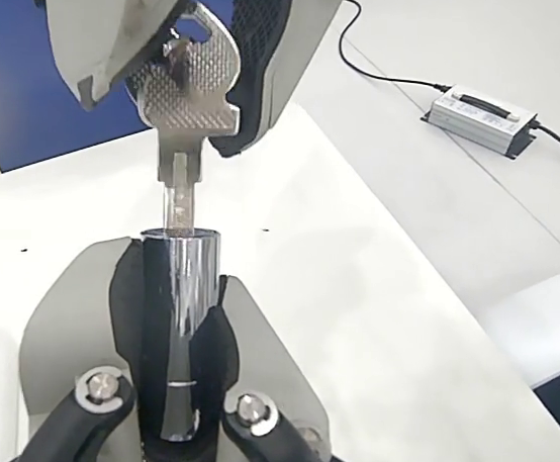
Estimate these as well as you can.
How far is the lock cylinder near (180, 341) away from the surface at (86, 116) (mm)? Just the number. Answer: 601
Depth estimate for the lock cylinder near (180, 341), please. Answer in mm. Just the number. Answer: 103
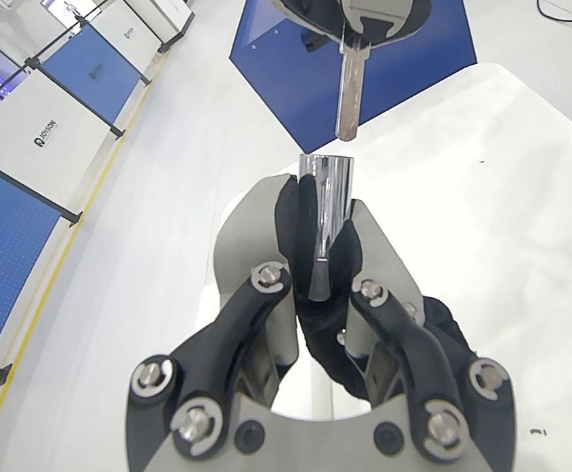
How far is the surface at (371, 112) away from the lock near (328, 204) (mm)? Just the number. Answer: 614
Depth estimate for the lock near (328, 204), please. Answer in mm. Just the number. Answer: 108
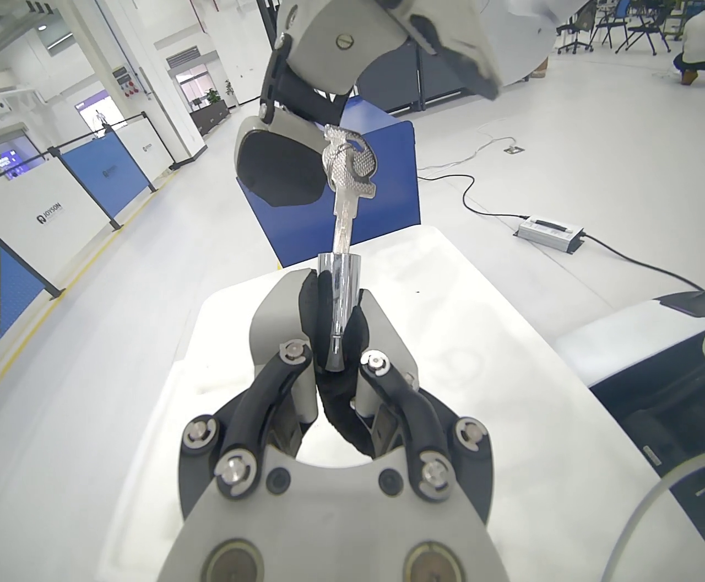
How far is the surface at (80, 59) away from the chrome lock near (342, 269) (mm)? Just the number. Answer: 7520
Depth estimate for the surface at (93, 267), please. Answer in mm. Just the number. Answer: 2829
